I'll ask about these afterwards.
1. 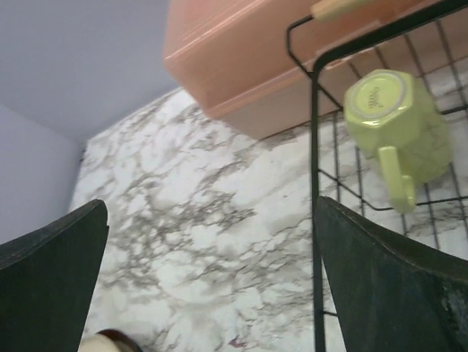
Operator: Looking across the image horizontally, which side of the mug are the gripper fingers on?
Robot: Left.
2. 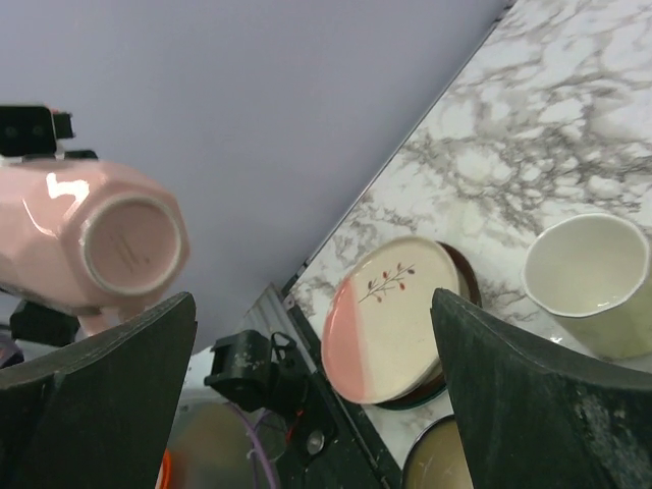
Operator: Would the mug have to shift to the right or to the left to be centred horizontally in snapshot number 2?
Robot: Left.
